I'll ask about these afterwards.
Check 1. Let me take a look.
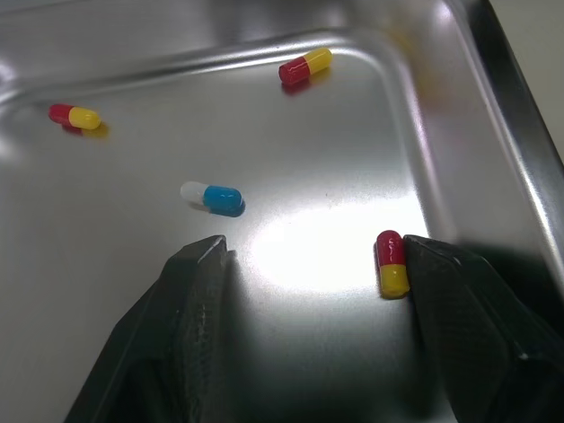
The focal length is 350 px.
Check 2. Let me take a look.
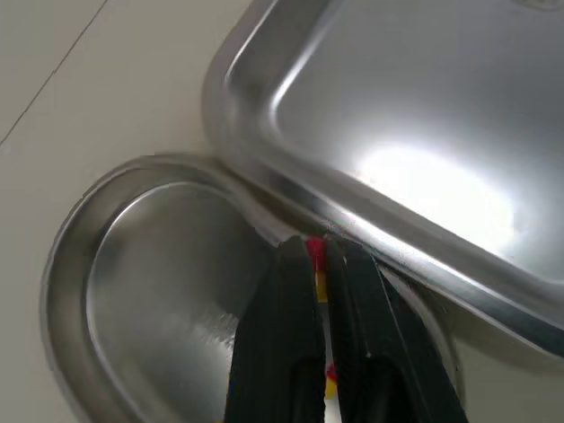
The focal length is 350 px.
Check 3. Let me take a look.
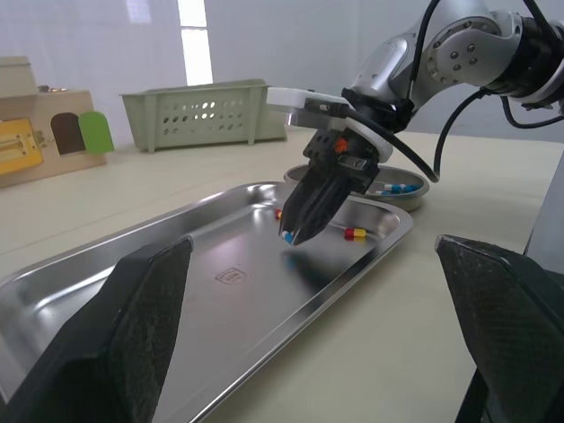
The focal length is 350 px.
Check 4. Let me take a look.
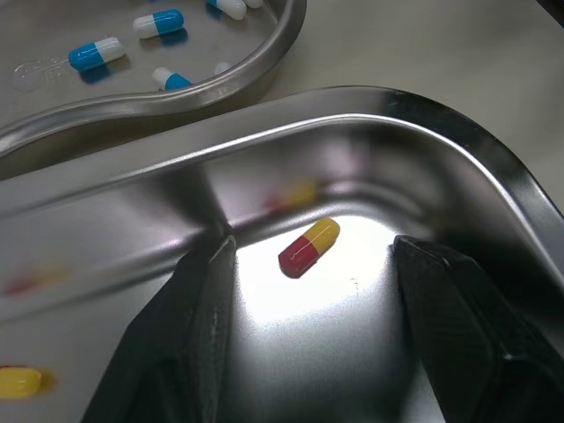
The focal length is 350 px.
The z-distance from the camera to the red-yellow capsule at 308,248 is 10 centimetres.
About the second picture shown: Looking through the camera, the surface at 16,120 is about 23 centimetres away.
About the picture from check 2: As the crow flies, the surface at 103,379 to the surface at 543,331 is 17 centimetres.
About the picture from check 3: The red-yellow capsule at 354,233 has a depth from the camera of 32 centimetres.
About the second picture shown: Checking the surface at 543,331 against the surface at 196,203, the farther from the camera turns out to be the surface at 196,203.
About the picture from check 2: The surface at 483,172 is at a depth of 15 centimetres.
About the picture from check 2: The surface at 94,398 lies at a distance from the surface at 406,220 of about 15 centimetres.
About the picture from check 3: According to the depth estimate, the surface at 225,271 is 29 centimetres from the camera.
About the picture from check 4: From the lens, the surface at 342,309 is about 10 centimetres away.
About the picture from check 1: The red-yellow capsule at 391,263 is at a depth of 10 centimetres.
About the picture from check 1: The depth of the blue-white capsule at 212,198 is 11 centimetres.
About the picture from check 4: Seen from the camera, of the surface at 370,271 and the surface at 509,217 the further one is the surface at 370,271.
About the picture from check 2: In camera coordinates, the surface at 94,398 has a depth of 15 centimetres.
